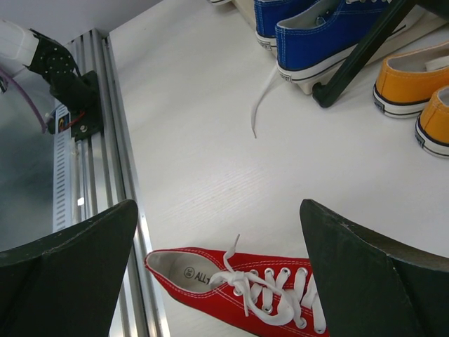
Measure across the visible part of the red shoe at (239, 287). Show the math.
Physical span ≈ 6.9 cm
Opposite edges: (228, 323), (250, 255)
Apparent span = √((250 − 228)² + (323 − 255)²) = 71 px
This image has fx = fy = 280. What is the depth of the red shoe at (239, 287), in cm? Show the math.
Distance = focal length × physical span ÷ apparent span = 280 × 6.9 ÷ 71 = 27.2 cm
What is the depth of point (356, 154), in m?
0.346
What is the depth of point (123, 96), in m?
0.570
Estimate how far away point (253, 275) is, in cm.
26.4
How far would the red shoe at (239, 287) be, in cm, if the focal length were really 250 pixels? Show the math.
Distance = focal length × physical span ÷ apparent span = 250 × 6.9 ÷ 71 = 24.3 cm
